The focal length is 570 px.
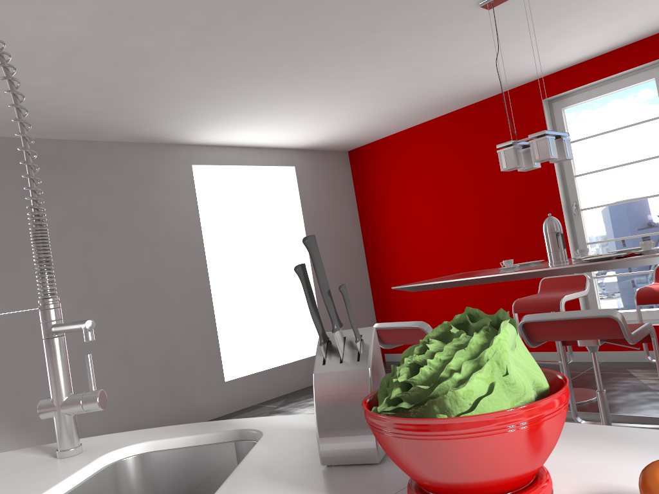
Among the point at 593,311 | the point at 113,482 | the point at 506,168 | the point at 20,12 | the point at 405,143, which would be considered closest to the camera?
the point at 113,482

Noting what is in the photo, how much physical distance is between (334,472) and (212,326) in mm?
4772

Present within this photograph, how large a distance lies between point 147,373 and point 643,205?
4442 mm

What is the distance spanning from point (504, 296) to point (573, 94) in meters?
1.98

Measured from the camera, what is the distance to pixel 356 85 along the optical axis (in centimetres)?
456

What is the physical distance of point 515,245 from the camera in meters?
5.53

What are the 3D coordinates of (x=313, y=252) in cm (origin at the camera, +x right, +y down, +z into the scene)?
(-2, 1, 80)

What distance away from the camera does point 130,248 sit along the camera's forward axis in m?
4.97

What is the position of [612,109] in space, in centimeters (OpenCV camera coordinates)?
(243, -118, 490)

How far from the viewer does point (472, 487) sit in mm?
568

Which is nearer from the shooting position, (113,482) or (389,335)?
(113,482)

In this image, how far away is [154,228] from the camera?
16.9 feet

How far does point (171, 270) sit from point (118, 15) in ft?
8.98

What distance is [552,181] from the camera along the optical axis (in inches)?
205

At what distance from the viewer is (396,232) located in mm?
6586

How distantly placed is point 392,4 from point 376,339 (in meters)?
2.83

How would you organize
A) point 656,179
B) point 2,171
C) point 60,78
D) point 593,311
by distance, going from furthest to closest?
point 656,179
point 2,171
point 60,78
point 593,311

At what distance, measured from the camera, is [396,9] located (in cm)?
332

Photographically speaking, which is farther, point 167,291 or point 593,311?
point 167,291

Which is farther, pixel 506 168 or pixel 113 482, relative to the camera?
pixel 506 168

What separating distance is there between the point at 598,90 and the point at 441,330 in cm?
500

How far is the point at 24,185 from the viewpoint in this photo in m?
4.46

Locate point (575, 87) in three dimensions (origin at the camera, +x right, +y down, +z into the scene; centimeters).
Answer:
(215, -139, 499)
